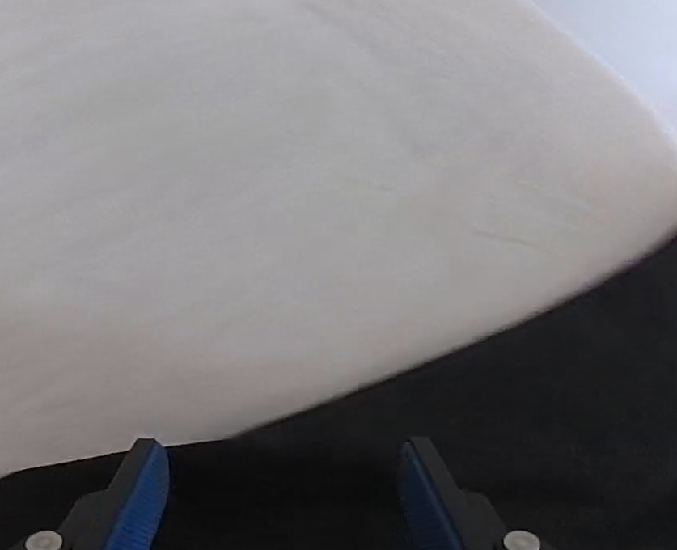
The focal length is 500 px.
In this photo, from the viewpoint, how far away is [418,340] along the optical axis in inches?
6.94

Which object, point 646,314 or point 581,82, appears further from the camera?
point 581,82

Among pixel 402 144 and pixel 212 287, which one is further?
pixel 402 144

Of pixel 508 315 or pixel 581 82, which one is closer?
pixel 508 315

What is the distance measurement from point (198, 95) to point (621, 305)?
230 millimetres

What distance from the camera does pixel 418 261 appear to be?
19.7 cm

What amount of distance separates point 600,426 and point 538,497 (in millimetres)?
46

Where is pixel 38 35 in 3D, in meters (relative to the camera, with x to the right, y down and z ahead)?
(-0.173, -0.149, 0.231)

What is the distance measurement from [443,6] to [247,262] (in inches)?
10.58

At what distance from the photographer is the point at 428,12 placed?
31.1 centimetres

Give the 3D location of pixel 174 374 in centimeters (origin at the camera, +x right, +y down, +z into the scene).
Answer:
(-5.1, 3.1, 14.6)

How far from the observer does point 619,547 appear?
0.489 ft

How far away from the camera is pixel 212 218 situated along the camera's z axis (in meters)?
0.183

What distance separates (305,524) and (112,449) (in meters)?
0.061

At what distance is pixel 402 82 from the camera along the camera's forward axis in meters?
0.257

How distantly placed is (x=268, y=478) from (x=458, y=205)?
146 millimetres

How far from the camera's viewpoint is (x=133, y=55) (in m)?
0.232

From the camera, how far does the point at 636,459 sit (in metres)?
0.172

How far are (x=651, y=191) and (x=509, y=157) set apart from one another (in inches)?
4.52

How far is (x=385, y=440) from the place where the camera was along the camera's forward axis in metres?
0.150

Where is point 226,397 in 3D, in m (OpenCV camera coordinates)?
(-0.034, 0.038, 0.147)
